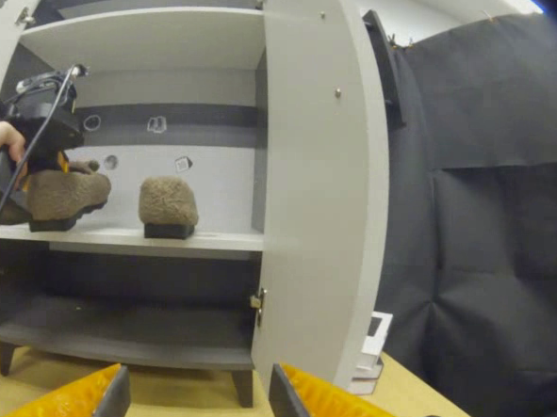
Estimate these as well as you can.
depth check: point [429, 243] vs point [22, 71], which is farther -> point [429, 243]
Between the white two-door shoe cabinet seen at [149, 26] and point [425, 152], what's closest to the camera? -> white two-door shoe cabinet seen at [149, 26]
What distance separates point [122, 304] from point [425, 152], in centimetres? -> 115.6
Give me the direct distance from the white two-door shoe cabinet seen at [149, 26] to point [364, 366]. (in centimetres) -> 82.8
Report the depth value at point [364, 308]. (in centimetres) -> 16.9
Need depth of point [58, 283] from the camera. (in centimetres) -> 53.9
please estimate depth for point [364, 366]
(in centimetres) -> 47.7
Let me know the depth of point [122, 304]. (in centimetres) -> 52.7
